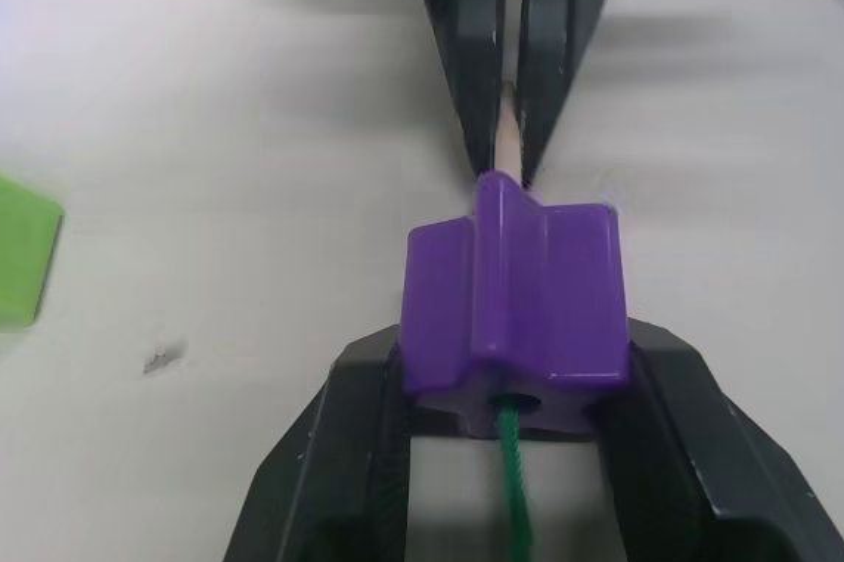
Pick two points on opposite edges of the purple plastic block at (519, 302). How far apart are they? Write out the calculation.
Real span: about 3.0 cm
Endpoints: (403, 308), (622, 298)
Apparent span = sqrt((622 - 403)^2 + (308 - 298)^2) = 219 px
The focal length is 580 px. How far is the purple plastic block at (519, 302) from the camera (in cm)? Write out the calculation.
Distance = focal length * real span / apparent span = 580 * 3.0 / 219 = 7.9 cm
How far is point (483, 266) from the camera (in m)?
0.076
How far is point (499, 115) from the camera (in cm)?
10.8
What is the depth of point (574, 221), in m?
0.085
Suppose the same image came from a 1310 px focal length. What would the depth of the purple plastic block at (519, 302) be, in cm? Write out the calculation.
Distance = focal length * real span / apparent span = 1310 * 3.0 / 219 = 17.9 cm
